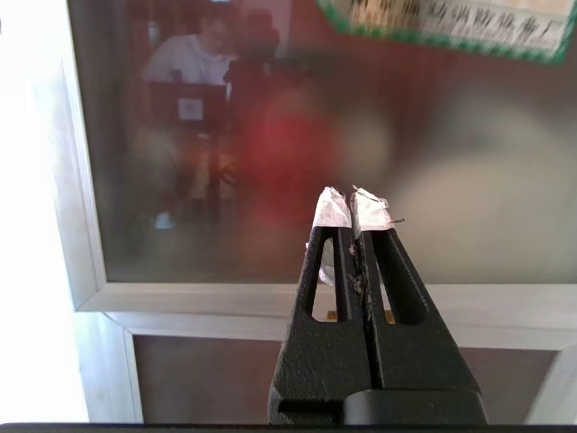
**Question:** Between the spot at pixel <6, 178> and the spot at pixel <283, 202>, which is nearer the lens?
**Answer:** Looks like the spot at pixel <283, 202>.

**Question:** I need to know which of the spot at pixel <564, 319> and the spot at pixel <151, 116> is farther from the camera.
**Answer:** I think the spot at pixel <564, 319>.

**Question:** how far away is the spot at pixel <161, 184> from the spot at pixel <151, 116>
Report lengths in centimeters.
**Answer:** roughly 6.9 centimeters

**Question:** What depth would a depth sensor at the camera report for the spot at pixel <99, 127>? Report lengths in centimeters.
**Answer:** The spot at pixel <99, 127> sits about 37.9 centimeters away.

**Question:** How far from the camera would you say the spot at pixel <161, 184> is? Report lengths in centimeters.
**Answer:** Close to 40.4 centimeters.

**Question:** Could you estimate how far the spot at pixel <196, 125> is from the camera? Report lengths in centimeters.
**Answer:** It's about 38.2 centimeters away.

